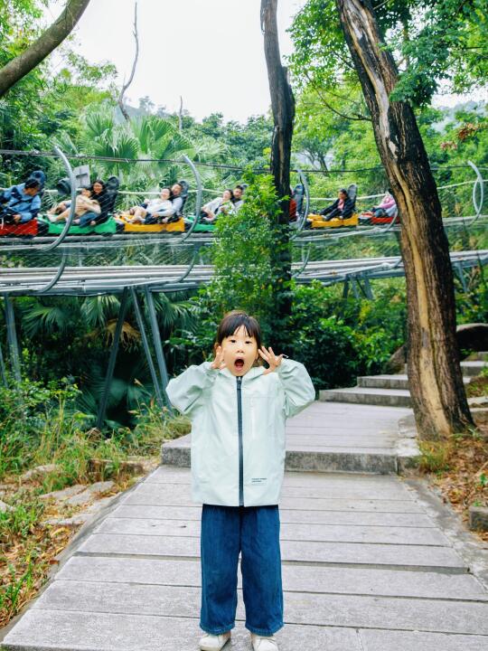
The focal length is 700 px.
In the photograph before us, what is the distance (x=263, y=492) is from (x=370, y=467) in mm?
3290

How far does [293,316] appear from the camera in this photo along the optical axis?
1029cm

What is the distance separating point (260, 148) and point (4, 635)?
94.4ft

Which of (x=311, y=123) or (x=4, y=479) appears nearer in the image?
(x=4, y=479)

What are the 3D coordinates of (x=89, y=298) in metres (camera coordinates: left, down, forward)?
(3.27, -0.56, 14.75)

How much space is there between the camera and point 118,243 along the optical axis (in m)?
10.4

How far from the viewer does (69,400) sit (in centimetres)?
1205

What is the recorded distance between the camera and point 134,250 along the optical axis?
10.7m

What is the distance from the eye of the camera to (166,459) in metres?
5.81

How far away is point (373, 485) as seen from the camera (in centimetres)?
523

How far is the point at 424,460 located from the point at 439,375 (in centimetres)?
85

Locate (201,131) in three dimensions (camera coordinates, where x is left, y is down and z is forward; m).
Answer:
(1.89, -8.54, 30.80)

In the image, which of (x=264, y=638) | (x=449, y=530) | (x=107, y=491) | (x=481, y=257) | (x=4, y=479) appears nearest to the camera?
(x=264, y=638)

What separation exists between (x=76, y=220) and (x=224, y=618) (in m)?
7.95

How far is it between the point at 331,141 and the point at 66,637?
3273 centimetres

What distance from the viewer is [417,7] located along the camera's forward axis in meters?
7.54

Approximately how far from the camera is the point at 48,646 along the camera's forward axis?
8.43 ft

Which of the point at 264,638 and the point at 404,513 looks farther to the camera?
the point at 404,513

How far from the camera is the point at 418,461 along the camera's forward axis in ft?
18.1

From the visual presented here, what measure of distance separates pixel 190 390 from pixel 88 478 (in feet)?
11.5

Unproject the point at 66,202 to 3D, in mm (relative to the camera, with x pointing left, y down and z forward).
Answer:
(2473, -1705, 9734)

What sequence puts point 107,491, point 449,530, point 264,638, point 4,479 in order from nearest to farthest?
point 264,638 < point 449,530 < point 107,491 < point 4,479

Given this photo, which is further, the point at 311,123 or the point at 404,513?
the point at 311,123
